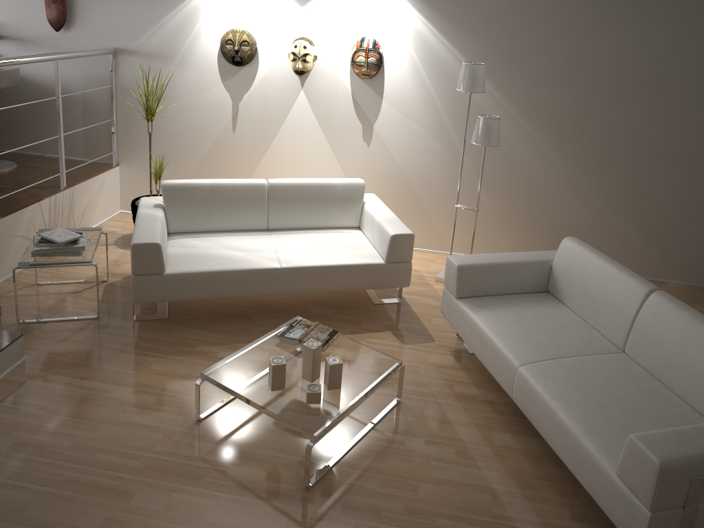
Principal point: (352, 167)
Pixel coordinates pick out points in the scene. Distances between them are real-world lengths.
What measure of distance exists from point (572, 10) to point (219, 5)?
2796 millimetres

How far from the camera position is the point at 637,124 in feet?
15.3

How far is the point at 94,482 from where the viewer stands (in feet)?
8.23

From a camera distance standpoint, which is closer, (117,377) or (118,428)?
(118,428)

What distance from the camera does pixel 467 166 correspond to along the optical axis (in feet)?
16.3

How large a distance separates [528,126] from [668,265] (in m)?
1.62

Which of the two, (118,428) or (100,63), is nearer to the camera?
(118,428)

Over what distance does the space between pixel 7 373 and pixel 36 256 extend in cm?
72

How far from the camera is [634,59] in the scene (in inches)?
179

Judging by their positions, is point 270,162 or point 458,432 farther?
point 270,162

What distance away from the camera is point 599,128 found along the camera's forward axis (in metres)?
4.72

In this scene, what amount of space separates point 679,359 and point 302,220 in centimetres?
252

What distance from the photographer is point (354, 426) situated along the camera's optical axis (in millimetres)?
2955

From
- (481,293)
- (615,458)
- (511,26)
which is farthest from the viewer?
(511,26)

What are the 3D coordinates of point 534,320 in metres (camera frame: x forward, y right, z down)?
(3.30, 1.00, 0.83)

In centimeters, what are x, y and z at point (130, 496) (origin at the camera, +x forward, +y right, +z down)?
(245, -90, 134)

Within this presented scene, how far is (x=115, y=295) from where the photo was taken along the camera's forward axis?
4.05 meters

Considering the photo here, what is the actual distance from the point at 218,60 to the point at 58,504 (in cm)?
352

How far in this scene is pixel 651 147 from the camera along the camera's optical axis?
469 cm

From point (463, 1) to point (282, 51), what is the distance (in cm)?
151

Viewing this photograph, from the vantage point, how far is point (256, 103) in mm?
5136

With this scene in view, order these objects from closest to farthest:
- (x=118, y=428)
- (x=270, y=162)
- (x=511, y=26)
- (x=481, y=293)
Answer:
(x=118, y=428)
(x=481, y=293)
(x=511, y=26)
(x=270, y=162)

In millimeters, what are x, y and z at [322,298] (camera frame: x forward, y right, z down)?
(4229, -205, 916)
